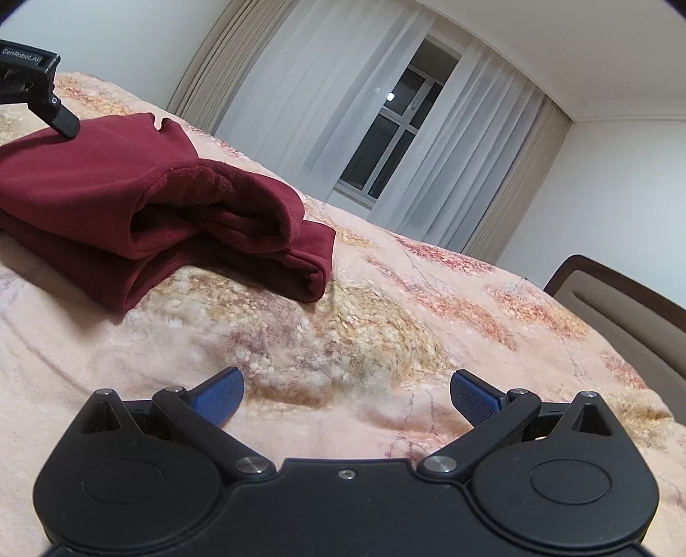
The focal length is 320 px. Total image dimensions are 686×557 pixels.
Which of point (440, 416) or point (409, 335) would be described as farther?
point (409, 335)

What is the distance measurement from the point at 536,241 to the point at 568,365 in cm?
217.8

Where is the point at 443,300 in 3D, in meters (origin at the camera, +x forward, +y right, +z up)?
(0.428, 0.130, -0.006)

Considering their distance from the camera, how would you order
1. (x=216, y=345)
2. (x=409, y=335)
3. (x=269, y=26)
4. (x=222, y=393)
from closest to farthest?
(x=222, y=393)
(x=216, y=345)
(x=409, y=335)
(x=269, y=26)

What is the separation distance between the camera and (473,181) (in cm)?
249.5

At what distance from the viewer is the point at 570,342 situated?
21.04 inches

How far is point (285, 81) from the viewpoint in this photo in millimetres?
2148

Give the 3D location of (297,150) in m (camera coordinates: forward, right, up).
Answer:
(2.376, -0.406, 1.168)

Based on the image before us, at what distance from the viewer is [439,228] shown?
2.645 m

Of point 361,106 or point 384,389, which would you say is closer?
point 384,389

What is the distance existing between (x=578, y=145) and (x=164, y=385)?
3.165 m

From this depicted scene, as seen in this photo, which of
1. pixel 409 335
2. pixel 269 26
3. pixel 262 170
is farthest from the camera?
pixel 269 26

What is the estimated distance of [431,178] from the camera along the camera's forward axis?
2.495 m

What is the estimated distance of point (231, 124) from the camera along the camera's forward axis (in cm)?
225.7

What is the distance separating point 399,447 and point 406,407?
41 mm

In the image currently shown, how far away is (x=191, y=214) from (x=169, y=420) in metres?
0.139

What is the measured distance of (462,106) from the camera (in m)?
2.256

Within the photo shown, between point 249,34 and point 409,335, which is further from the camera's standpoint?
point 249,34

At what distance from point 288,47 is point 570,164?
8.460ft

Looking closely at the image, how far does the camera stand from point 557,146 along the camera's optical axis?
2290mm

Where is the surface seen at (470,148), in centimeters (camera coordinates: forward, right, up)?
(239.0, 104.0, 126.0)

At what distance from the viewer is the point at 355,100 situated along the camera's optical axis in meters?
2.241

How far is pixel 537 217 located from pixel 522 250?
33.5 centimetres
